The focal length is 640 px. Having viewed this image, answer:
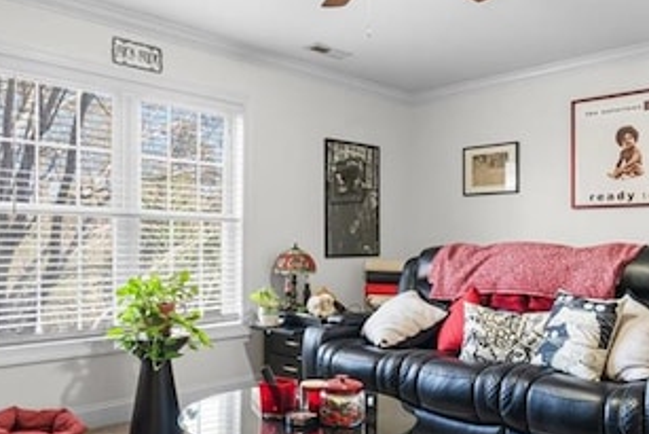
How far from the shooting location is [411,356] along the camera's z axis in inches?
135

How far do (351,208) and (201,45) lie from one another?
1.82m

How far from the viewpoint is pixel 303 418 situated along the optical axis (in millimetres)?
2282

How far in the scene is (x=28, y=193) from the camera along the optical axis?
146 inches

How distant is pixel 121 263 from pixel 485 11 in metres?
2.74

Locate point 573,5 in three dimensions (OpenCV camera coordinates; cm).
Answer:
(148, -124, 379)

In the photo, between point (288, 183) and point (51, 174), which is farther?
point (288, 183)

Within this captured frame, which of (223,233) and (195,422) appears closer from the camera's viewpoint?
(195,422)

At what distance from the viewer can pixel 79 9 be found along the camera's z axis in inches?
153

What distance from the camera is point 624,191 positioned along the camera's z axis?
4.57 meters

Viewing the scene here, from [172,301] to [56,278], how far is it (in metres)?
0.70

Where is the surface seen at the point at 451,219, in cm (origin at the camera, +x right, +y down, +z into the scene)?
(114, 2, 568)

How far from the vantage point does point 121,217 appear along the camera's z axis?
4.09 m

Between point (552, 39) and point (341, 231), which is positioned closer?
point (552, 39)

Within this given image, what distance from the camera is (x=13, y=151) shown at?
3681mm

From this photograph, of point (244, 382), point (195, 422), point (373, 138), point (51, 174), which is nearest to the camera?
point (195, 422)

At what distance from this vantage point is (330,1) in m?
3.07

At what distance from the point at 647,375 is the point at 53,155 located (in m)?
3.36

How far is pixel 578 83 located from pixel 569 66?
5.7 inches

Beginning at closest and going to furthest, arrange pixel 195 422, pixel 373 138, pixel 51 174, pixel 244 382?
pixel 195 422 → pixel 51 174 → pixel 244 382 → pixel 373 138

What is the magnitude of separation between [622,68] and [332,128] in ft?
7.33

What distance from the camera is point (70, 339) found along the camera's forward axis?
3.81m

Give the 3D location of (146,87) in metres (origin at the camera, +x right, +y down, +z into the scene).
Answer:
(-1.14, -0.82, 4.20)
